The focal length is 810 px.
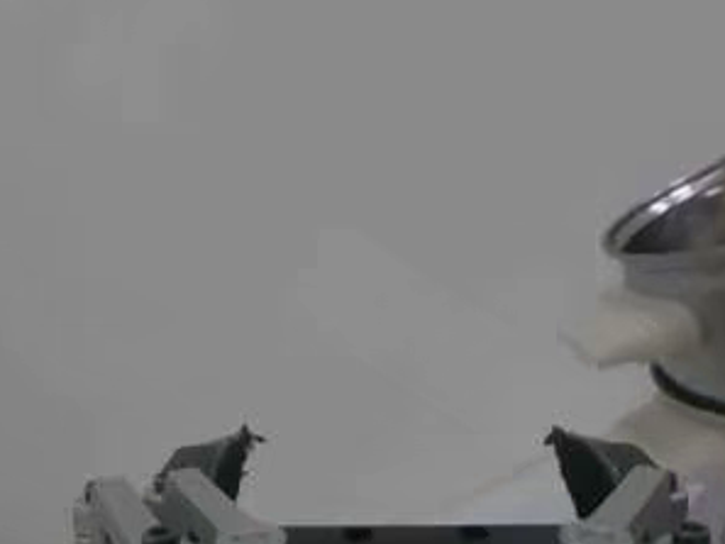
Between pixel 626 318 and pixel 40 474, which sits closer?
pixel 626 318

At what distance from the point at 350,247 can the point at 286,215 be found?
0.06 meters

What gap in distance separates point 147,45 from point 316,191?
177mm

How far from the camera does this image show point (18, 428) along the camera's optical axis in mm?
653

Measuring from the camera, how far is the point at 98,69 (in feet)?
2.07

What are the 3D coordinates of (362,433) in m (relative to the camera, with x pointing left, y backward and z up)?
(0.000, -0.698, -0.139)

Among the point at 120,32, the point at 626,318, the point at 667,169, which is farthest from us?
the point at 667,169

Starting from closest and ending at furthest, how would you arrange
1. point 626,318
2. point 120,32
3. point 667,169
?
point 626,318 → point 120,32 → point 667,169

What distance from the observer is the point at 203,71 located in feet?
2.11

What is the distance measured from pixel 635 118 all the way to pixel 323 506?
17.15 inches

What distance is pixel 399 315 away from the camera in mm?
691

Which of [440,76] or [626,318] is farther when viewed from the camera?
[440,76]

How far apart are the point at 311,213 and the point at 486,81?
187 millimetres

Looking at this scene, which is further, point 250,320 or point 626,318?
point 250,320

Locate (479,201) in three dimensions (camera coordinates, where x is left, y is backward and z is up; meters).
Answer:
(-0.100, -0.691, 0.061)

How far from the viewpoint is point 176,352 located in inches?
26.23

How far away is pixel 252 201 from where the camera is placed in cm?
66.2

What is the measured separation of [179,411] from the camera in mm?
672

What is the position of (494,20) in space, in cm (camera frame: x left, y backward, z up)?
(-11.1, -67.6, 21.2)

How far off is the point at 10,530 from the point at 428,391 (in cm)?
36.7

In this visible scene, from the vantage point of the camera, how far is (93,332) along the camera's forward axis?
654 mm

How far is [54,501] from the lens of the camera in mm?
665

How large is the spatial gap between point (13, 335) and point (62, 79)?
20.8 centimetres
